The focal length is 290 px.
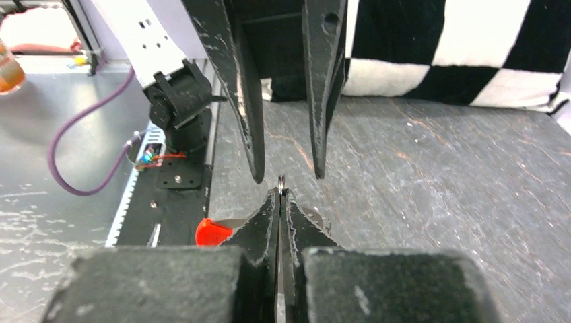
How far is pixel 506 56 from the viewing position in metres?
0.532

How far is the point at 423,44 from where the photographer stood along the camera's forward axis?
0.500 metres

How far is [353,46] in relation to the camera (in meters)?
0.502

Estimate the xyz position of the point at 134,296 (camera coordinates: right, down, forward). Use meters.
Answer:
(-0.015, 0.014, 0.030)

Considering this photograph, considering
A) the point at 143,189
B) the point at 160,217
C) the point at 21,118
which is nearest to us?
the point at 160,217

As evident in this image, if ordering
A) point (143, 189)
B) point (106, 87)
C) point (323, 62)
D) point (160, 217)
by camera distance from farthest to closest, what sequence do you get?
1. point (106, 87)
2. point (143, 189)
3. point (160, 217)
4. point (323, 62)

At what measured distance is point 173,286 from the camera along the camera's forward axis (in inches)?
1.20

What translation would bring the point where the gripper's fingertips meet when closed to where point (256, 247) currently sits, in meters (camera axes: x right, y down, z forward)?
(-0.006, 0.006, -0.073)

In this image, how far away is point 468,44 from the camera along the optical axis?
510mm

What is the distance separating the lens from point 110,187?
0.448 meters

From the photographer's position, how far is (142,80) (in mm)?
395

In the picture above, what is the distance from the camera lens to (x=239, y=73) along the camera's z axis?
0.148 metres

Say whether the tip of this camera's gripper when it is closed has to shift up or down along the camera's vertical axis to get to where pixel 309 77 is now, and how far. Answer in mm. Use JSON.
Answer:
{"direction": "up", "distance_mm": 60}

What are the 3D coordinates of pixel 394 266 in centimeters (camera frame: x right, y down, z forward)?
(1.2, 1.1, 3.2)

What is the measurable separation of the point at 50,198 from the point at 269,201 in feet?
1.514

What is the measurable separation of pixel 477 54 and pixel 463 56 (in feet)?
0.093

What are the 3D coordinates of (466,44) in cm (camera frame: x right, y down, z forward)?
(32.3, -20.9, 51.0)

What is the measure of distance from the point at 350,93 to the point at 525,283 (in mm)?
414

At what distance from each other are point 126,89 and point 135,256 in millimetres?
696

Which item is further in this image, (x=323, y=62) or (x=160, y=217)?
(x=160, y=217)

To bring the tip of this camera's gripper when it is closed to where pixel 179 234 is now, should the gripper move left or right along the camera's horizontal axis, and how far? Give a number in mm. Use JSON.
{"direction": "left", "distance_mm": 143}

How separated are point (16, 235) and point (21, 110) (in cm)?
30.6

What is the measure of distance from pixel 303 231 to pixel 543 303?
43.9cm

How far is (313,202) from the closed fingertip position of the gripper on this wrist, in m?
0.304

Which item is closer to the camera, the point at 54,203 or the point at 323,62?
the point at 323,62

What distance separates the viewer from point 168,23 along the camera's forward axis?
0.653 meters

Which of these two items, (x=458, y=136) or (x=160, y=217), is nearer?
(x=160, y=217)
